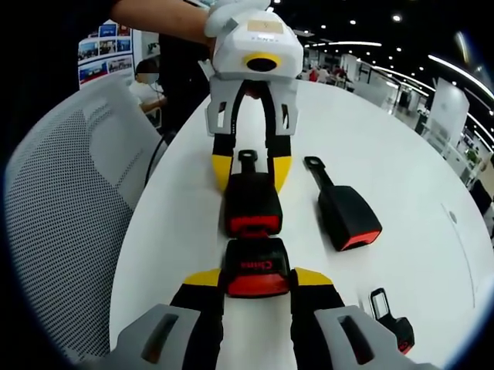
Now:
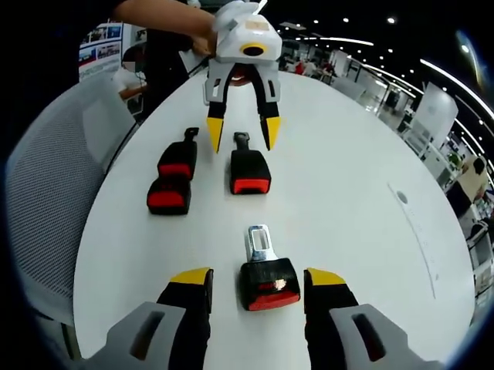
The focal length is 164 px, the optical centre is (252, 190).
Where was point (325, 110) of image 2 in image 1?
[367, 123]
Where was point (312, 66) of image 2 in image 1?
[325, 73]
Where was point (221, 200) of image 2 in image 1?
[324, 260]
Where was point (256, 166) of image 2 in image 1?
[362, 211]
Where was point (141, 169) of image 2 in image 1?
[188, 216]
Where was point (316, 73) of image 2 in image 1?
[330, 80]
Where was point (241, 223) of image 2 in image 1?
[352, 286]
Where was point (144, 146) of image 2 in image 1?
[183, 176]
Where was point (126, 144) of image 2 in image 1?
[155, 172]
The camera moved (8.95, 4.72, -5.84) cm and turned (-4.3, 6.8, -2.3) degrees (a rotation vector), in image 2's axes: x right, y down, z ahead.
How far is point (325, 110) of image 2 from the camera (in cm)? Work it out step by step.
Match in image 1: (367, 123)
Lens distortion: too large to triangulate
Depth ~ 54.1 cm
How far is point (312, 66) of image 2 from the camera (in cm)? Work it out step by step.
Match in image 1: (325, 73)
Lens distortion: too large to triangulate
Depth ~ 357.7 cm
